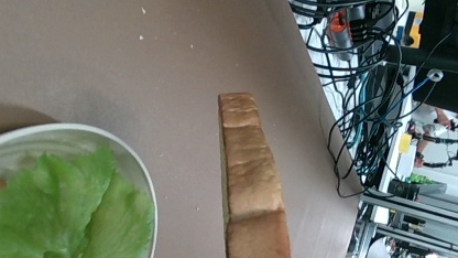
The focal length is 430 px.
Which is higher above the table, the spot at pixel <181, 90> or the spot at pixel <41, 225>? The spot at pixel <41, 225>
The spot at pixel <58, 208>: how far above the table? ~0.030 m
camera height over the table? ~0.227 m
